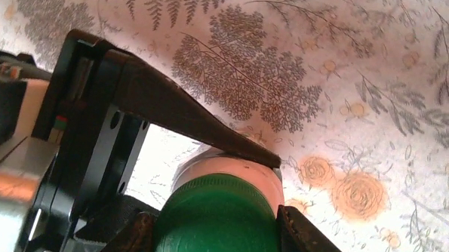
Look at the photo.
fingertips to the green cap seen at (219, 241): 0.9 cm
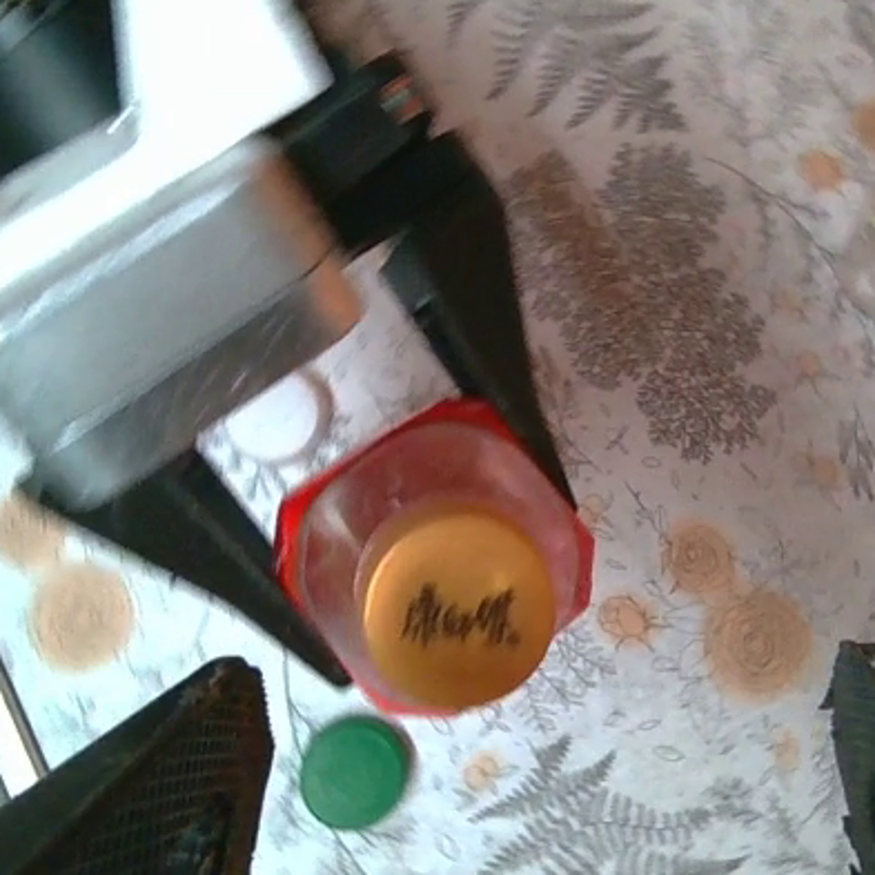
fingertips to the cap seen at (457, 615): 3.2 cm
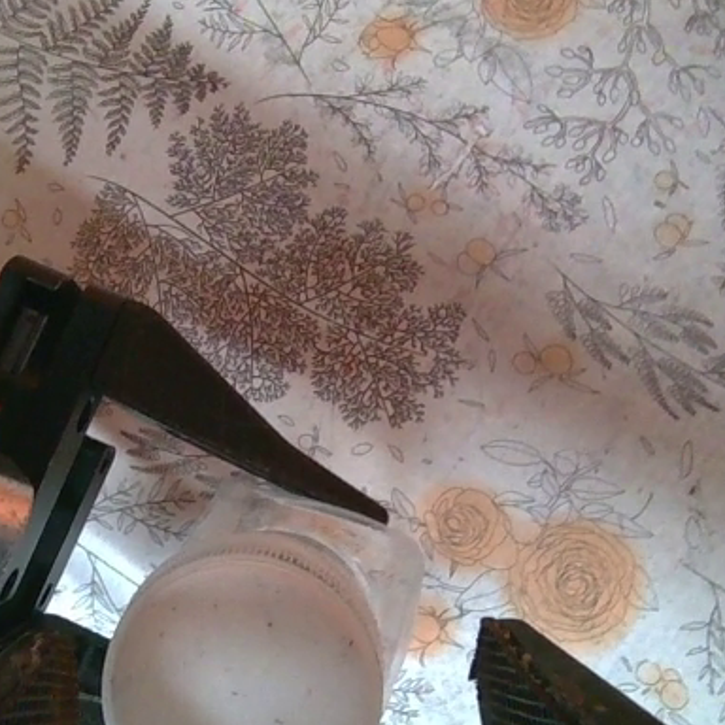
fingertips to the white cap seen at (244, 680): 0.8 cm
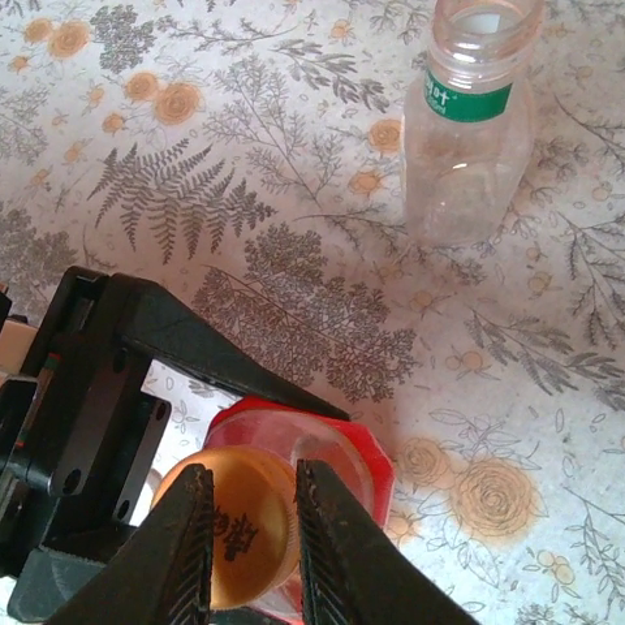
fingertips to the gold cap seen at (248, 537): 0.9 cm
